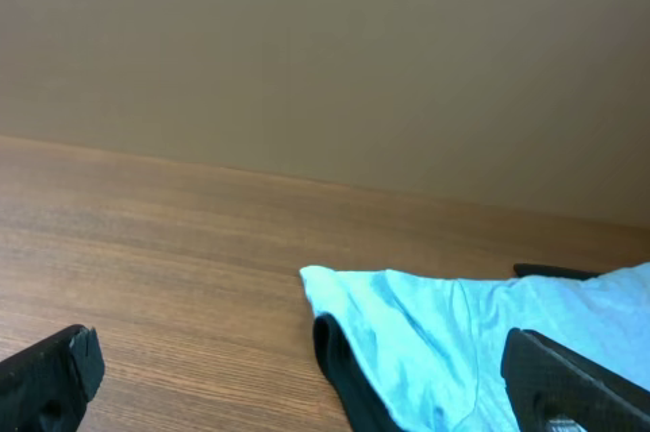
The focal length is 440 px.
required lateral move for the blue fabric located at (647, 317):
right
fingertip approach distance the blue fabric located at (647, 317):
23.4cm
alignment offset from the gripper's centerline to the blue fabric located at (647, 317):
right by 30.6cm, down by 19.5cm
